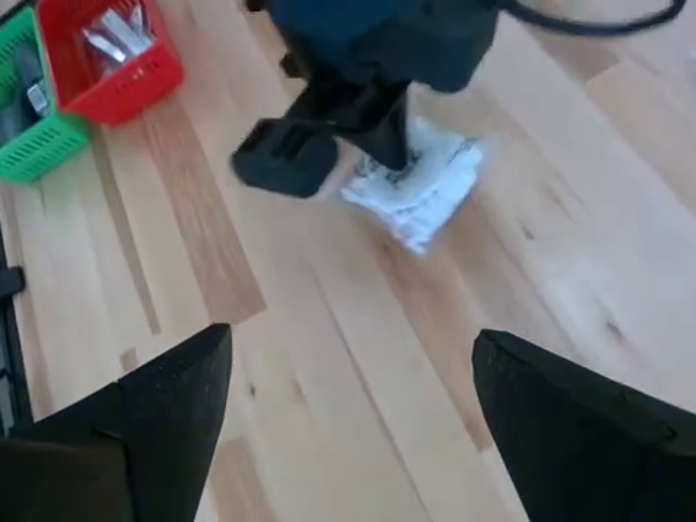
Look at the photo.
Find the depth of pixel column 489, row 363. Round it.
10 cm

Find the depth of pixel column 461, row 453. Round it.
28 cm

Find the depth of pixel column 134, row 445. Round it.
6 cm

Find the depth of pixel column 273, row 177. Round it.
23 cm

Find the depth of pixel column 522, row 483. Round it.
9 cm

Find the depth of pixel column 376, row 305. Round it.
32 cm

